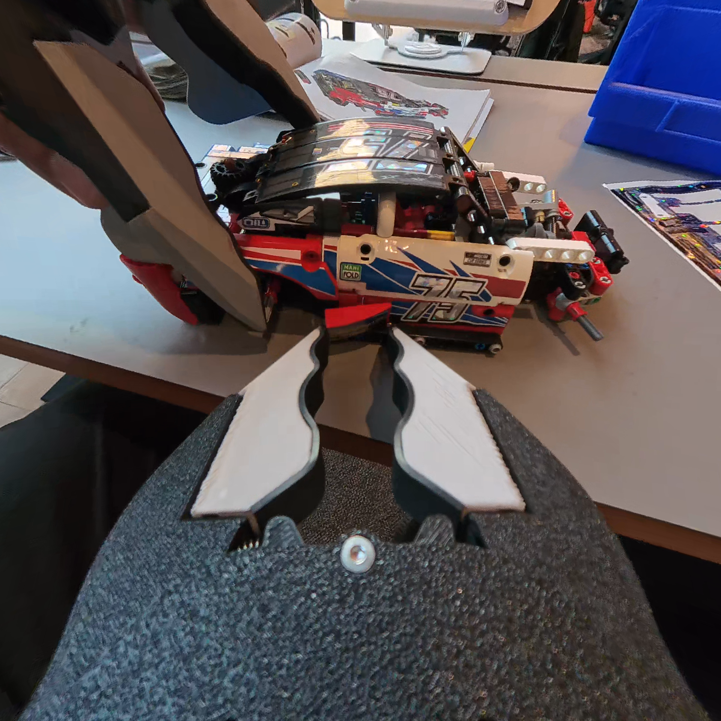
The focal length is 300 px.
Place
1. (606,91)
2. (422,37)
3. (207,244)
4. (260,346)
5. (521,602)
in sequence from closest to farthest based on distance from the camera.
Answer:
(521,602)
(207,244)
(260,346)
(606,91)
(422,37)

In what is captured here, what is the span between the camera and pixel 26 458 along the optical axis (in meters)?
0.243

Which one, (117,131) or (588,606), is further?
(117,131)

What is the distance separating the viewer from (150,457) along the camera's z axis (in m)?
0.282

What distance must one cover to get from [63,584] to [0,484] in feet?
0.300

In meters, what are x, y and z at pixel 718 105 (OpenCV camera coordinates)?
(0.302, -0.215, 0.255)

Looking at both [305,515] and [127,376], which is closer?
[305,515]

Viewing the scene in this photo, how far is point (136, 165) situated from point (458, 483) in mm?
130

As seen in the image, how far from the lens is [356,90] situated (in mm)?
371

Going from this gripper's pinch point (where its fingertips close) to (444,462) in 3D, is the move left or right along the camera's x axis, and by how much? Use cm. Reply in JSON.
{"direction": "right", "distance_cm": 2.0}

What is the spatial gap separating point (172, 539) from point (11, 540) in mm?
271

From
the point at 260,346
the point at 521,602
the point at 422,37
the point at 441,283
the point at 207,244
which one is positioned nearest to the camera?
the point at 521,602

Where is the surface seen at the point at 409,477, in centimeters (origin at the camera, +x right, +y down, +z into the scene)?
(1.1, 2.7, 7.1)

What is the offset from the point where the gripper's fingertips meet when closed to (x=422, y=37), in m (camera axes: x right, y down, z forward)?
(0.113, -0.575, 0.399)

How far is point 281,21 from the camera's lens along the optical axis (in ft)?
1.260

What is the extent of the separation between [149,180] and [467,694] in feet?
0.464

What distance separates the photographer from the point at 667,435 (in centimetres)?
14.0

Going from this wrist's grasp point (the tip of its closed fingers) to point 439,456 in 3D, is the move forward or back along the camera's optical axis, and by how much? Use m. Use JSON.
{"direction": "back", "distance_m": 0.079}

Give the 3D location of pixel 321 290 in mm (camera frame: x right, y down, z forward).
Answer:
(-19, -34, 145)

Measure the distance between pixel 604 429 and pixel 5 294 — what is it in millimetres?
337

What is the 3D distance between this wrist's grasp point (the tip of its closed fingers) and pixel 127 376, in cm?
12.3

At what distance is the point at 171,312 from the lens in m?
0.162

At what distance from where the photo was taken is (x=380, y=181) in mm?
123

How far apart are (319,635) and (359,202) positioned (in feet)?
0.474

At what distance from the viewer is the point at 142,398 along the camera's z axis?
0.300m

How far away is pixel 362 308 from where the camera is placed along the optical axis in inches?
5.67

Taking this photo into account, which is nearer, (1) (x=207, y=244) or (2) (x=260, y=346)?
(1) (x=207, y=244)
